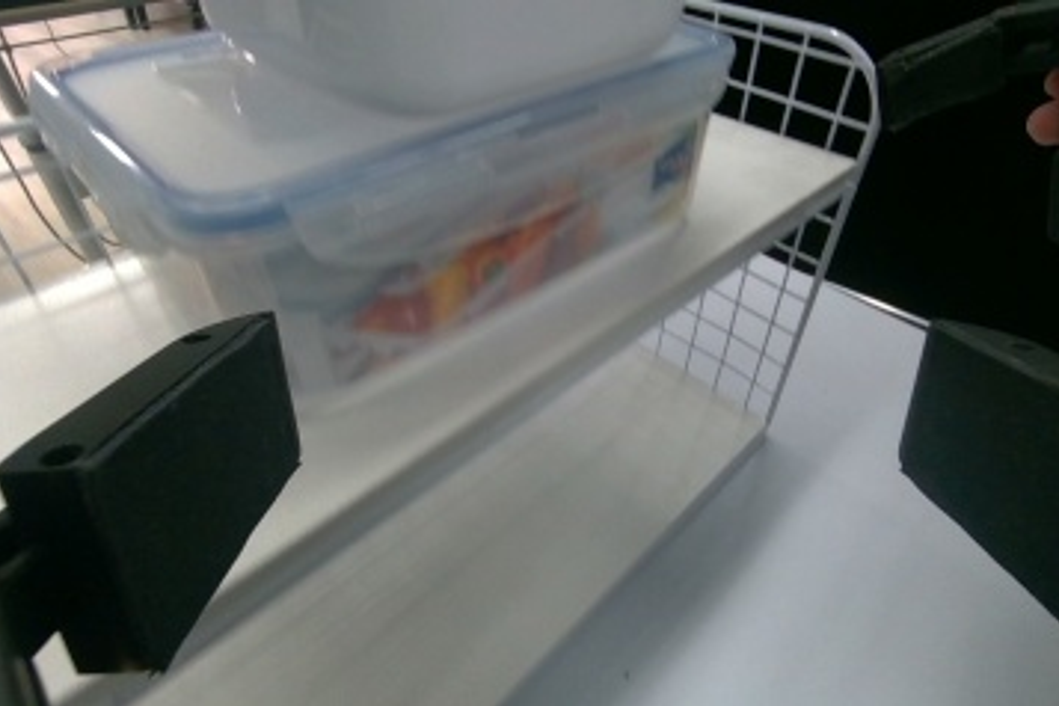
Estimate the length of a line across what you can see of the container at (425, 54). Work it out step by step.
Actual size ≈ 11.5 cm
Edges: (256, 56), (645, 56)
Size in the image = 645 − 256 = 389 px
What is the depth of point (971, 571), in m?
0.373
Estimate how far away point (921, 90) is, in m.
0.225
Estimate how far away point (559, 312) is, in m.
0.213
